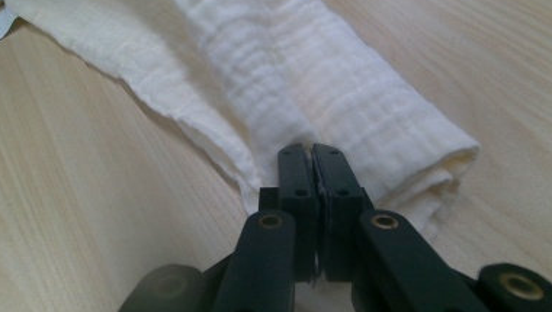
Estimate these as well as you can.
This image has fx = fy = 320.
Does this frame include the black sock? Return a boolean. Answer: false
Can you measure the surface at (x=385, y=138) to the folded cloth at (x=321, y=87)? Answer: approx. 4 centimetres
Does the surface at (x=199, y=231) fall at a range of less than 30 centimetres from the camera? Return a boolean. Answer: true
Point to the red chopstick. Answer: not in the image
